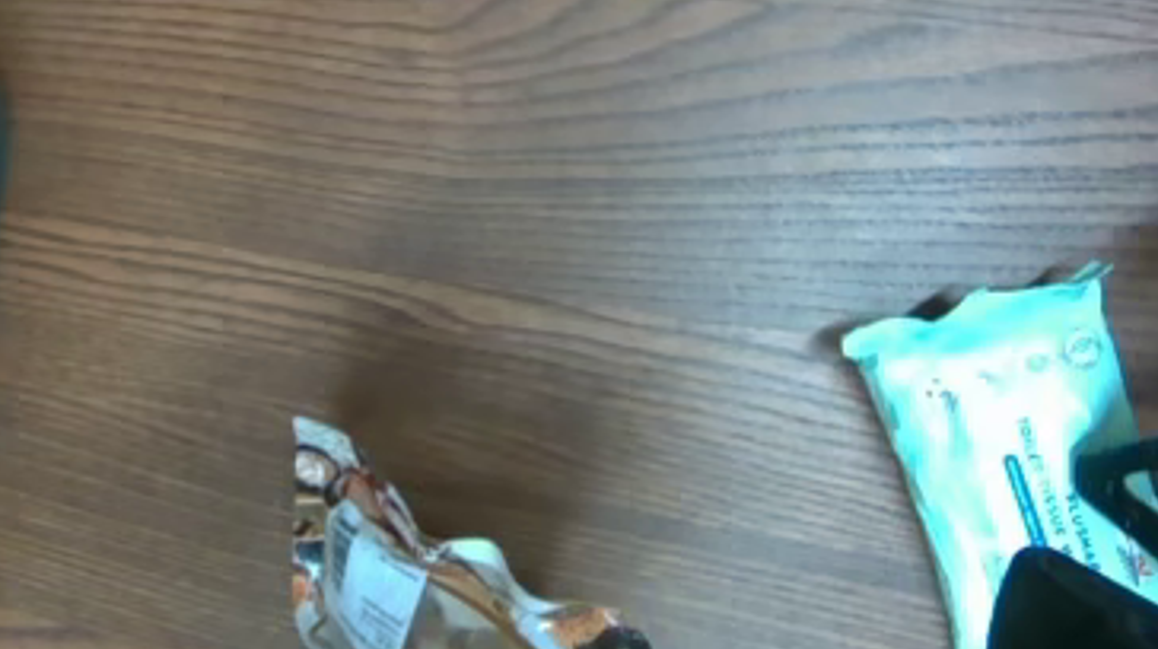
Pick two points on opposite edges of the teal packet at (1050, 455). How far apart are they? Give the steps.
Real span: about 7.1 cm
Opposite edges: (916, 504), (1135, 425)
Span in pixels = sqrt((1135 - 916)^2 + (504 - 425)^2) = 233 px
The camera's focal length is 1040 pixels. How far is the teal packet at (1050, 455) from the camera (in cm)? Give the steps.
Distance = focal length * real span / span in pixels = 1040 * 7.1 / 233 = 31.7 cm
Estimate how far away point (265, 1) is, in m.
0.42
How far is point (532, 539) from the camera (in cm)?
38.4
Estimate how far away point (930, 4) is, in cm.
37.0
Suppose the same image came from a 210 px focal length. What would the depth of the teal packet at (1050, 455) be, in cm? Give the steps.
Distance = focal length * real span / span in pixels = 210 * 7.1 / 233 = 6.4 cm
